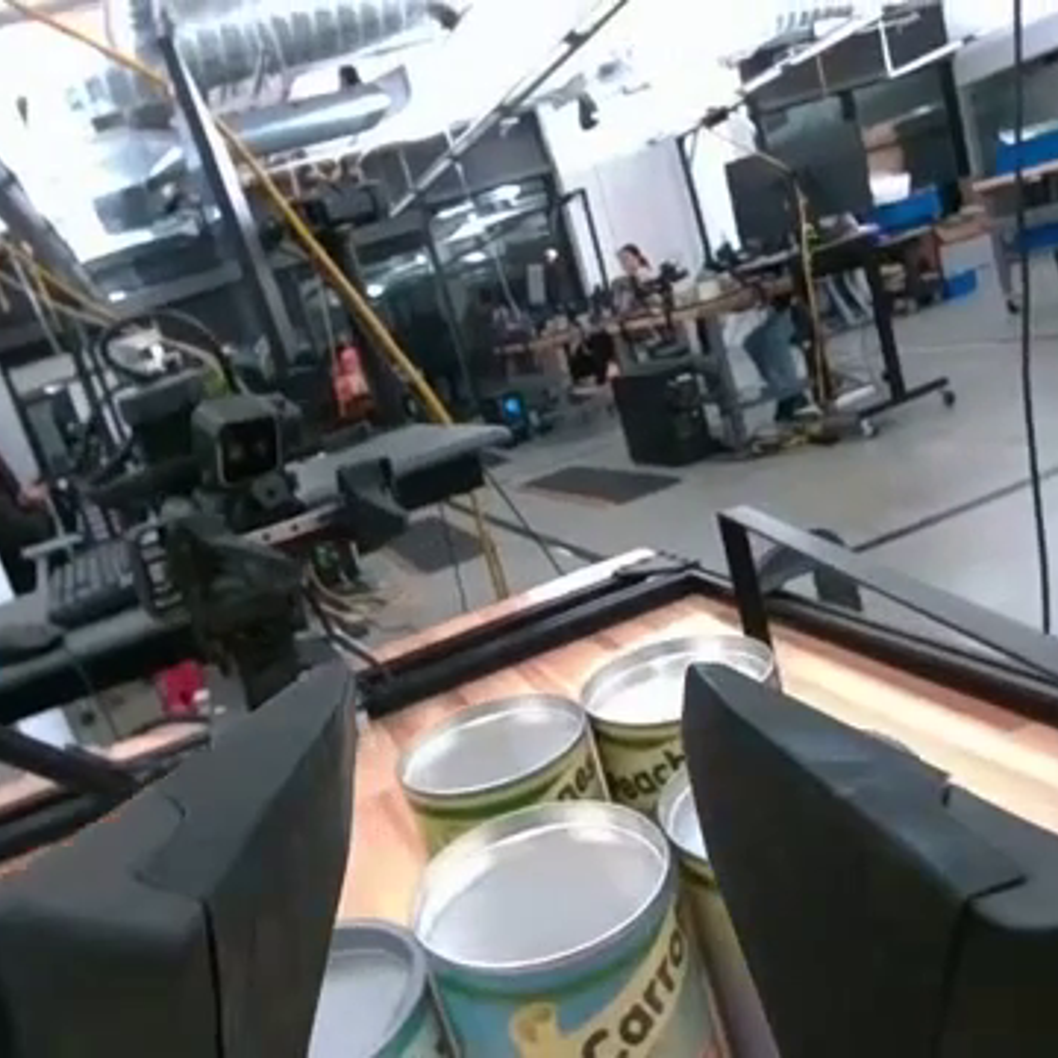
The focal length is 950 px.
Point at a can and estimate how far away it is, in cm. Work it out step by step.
Position in the image: (551, 927)
Edges: (434, 980), (679, 917)
Size in the image = √((679 − 434)² + (980 − 917)²) = 253 px
True size ≈ 6.0 cm
Depth = focal length × true size / size in the image = 950 × 6.0 / 253 = 22.5 cm
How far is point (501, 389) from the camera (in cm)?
520.9
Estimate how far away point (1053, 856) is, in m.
0.063
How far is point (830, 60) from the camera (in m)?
4.864
